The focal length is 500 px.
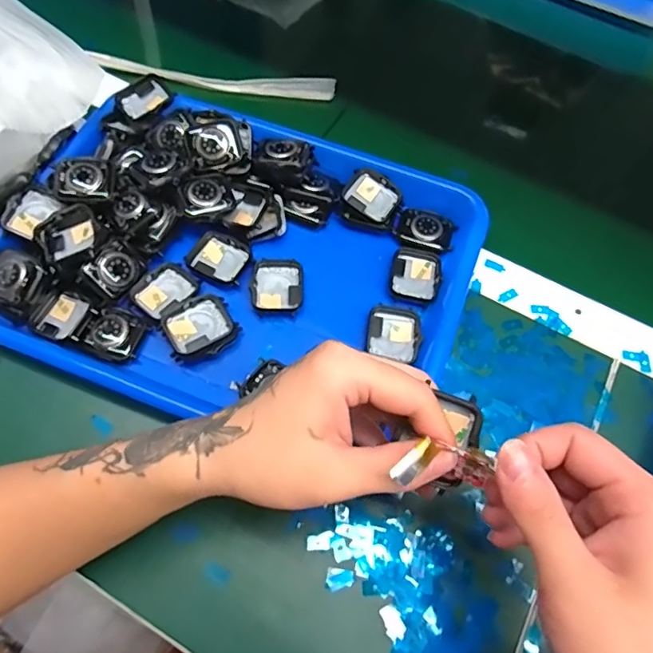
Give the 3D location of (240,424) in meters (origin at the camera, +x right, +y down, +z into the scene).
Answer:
(-0.040, 0.045, 0.234)

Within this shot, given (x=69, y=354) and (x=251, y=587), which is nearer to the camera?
(x=251, y=587)

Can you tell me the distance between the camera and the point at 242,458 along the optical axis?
9.05 inches

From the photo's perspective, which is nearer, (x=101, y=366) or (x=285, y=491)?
(x=285, y=491)

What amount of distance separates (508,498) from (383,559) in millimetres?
128

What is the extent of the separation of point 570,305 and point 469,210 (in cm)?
10.7

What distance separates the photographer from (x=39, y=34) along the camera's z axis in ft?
1.26

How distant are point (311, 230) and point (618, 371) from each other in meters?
0.25

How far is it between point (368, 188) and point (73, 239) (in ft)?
0.74

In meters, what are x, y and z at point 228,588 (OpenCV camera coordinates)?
(-0.058, 0.155, 0.298)

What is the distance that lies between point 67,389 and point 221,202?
18.8 cm

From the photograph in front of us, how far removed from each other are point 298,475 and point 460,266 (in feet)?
0.71

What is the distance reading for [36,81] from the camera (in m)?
0.38

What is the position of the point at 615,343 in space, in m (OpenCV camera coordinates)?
(0.215, 0.013, 0.375)

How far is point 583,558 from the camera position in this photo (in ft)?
0.62

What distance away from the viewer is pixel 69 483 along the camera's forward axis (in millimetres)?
245

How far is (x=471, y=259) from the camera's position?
37.6 centimetres

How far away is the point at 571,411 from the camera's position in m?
0.35

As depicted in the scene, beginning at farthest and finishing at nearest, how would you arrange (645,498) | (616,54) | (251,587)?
(616,54), (251,587), (645,498)

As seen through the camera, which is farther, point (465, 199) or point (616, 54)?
point (616, 54)

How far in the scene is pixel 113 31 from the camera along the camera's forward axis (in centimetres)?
89.3

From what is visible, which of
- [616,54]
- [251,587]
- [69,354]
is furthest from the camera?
[616,54]

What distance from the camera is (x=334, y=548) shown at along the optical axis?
30.7 cm
